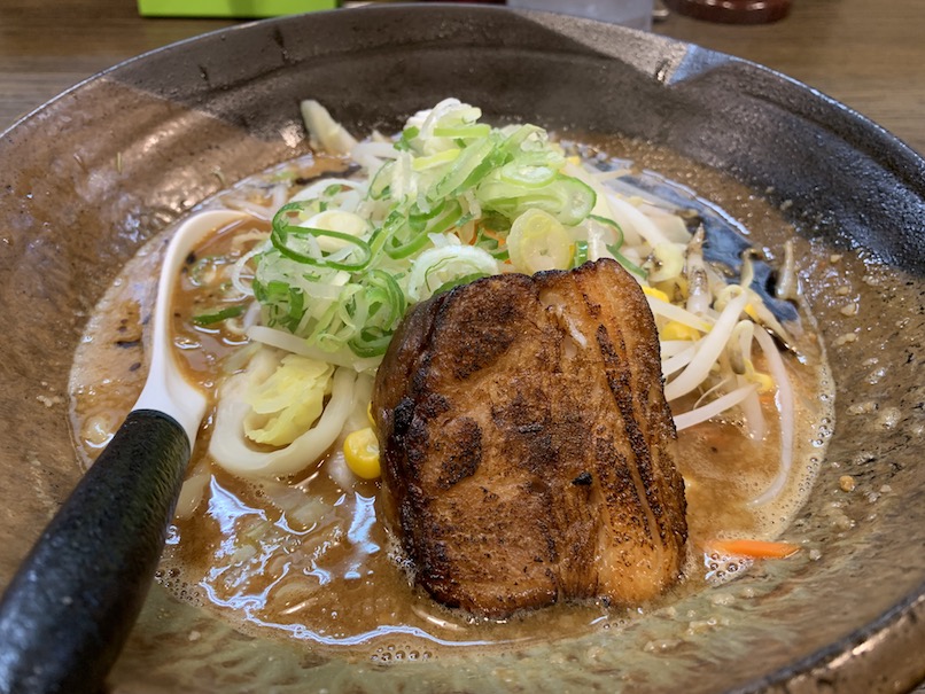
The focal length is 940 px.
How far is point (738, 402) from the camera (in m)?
0.249
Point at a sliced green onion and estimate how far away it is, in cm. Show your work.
Position in the image: (310, 249)
Opposite edges: (273, 226), (368, 263)
Size in the image = sqrt((368 - 273)^2 + (263 - 226)^2) = 102 px
Real size ≈ 2.6 cm
Depth = focal length * real size / size in the image = 940 * 2.6 / 102 = 24.0 cm
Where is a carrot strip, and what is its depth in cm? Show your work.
Position in the image: (754, 548)
Opposite edges: (707, 546), (798, 551)
Size in the image = sqrt((798 - 707)^2 + (551 - 546)^2) = 91 px
Real size ≈ 2.1 cm
Depth = focal length * real size / size in the image = 940 * 2.1 / 91 = 21.7 cm
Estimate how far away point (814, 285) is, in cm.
28.3
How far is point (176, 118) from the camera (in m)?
0.311
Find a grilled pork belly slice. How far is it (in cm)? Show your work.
Position in the image: (531, 443)
Opposite edges: (507, 274), (556, 598)
Size in the image = sqrt((556 - 507)^2 + (598 - 274)^2) = 328 px
Real size ≈ 7.0 cm
Depth = focal length * real size / size in the image = 940 * 7.0 / 328 = 20.1 cm
